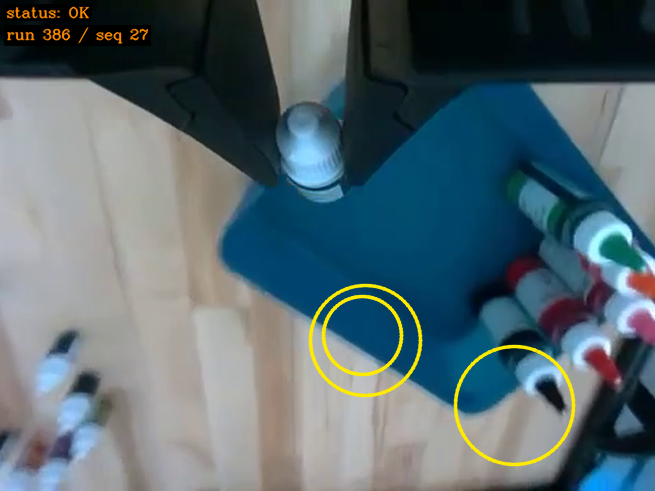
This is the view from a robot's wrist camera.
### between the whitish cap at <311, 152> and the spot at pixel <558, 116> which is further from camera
the spot at pixel <558, 116>

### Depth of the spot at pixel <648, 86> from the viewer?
around 29.2 centimeters

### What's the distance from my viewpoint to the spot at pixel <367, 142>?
around 7.9 centimeters

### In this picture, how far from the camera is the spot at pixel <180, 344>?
around 36.6 centimeters

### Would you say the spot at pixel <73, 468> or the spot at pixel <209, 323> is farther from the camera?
the spot at pixel <73, 468>

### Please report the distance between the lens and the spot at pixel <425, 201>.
around 32.0 centimeters

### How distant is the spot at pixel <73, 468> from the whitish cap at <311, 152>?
around 46.8 centimeters

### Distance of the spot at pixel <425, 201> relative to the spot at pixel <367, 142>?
around 25.0 centimeters

